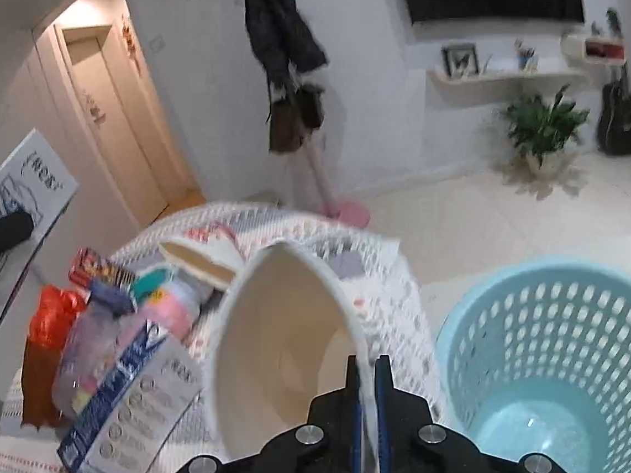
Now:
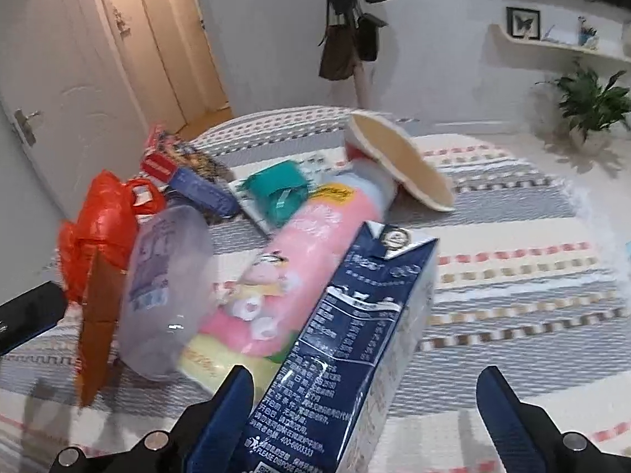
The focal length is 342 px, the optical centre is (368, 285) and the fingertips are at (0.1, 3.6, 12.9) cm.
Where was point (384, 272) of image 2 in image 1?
[143, 355]
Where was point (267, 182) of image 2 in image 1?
[139, 288]
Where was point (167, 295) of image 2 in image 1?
[73, 367]
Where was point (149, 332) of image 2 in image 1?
[65, 388]
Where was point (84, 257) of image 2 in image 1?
[40, 342]
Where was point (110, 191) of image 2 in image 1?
[50, 301]
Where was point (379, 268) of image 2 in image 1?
[143, 353]
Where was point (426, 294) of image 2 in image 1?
[172, 366]
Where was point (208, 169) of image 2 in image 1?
[116, 276]
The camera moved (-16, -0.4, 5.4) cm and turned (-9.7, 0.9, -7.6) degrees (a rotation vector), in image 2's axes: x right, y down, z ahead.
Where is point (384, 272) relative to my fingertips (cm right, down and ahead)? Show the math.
Match in image 1: (143, 355)
Lens distortion: too large to triangulate
Estimated depth: about 13.9 cm
Right of the camera = (x - centre x) * depth / focal length = (384 - 368) * 13.9 / 342 = 0.7 cm
Down from the camera = (y - centre y) * depth / focal length = (272 - 285) * 13.9 / 342 = -0.5 cm
From the fingertips = (right, down, depth) - fingertips = (0.7, -0.5, 13.9) - (0.1, 3.6, 12.9) = (0.6, -4.1, 1.0) cm
If I closed now, would that point be between the fingertips? no
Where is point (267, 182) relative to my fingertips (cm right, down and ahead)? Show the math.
Match in image 1: (139, 288)
Lens distortion: too large to triangulate
Estimated depth: about 22.6 cm
Right of the camera: about -7.1 cm
Down from the camera: about -7.3 cm
From the fingertips = (right, down, depth) - fingertips = (-7.1, -7.3, 22.6) - (0.1, 3.6, 12.9) = (-7.2, -10.9, 9.7) cm
If I closed now, would that point be between the fingertips? no
